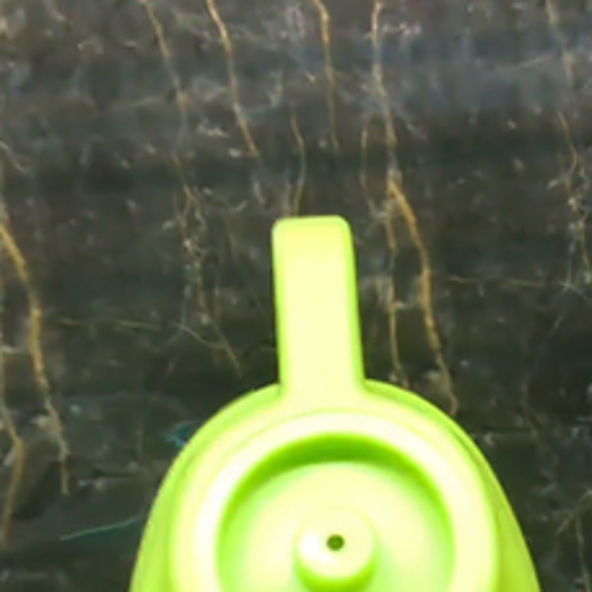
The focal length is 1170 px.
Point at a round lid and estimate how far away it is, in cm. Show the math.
Location: (333, 549)
Edges: (177, 586), (494, 545)
Apparent span = √((494 − 177)² + (586 − 545)²) = 320 px
Actual span ≈ 7.6 cm
Depth = focal length × actual span / apparent span = 1170 × 7.6 / 320 = 27.8 cm
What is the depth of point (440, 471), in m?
0.287
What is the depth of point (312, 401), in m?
0.294
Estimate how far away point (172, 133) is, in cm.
44.3
